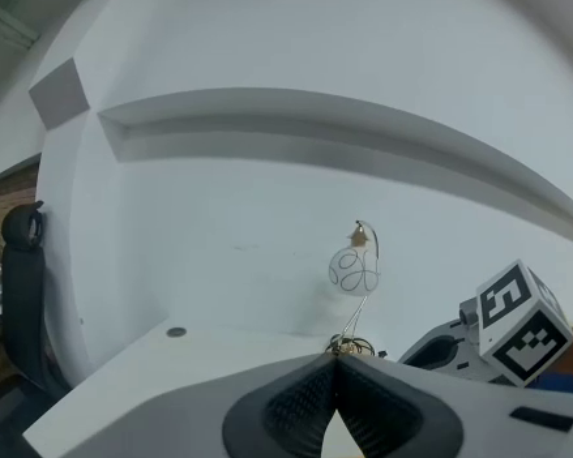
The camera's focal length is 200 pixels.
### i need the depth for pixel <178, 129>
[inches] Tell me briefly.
Pixel <178, 129> sits 28.2 inches from the camera.

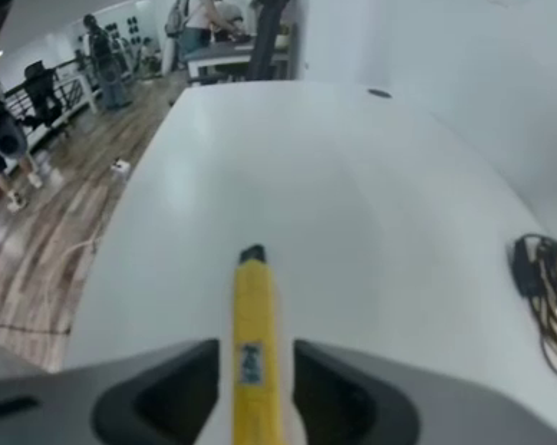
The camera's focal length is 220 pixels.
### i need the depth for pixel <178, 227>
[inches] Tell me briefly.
Pixel <178, 227> sits 7.5 inches from the camera.

